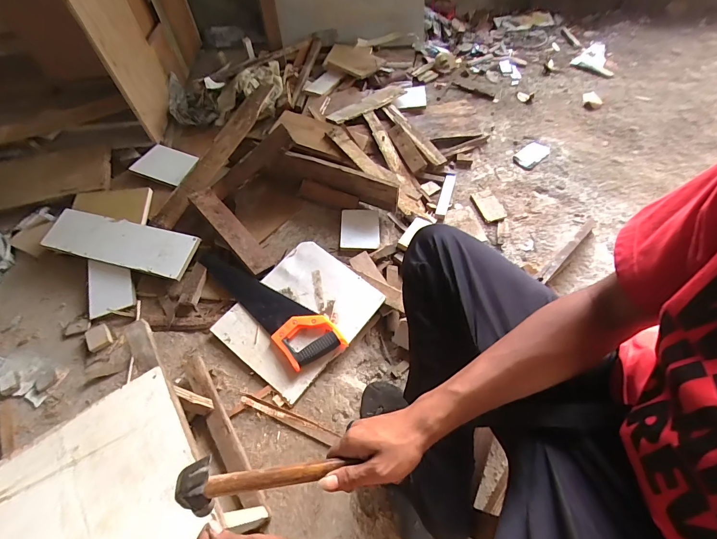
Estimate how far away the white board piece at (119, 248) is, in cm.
88.8
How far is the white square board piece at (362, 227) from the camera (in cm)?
92.2
